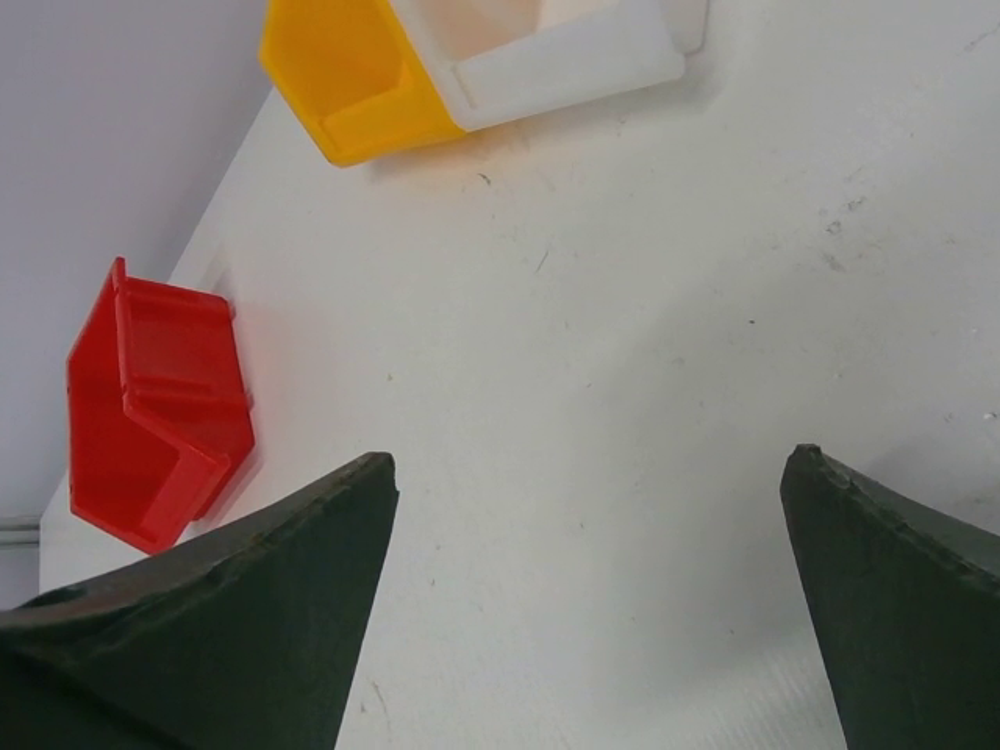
Query: Please tell me the depth of the red bin at (158, 399) as seen from the camera. Tell me briefly.
Result: Close to 42.4 cm.
Query: Determine whether the red bin at (158, 399) is positioned to the right of the gripper in the frame.
Result: no
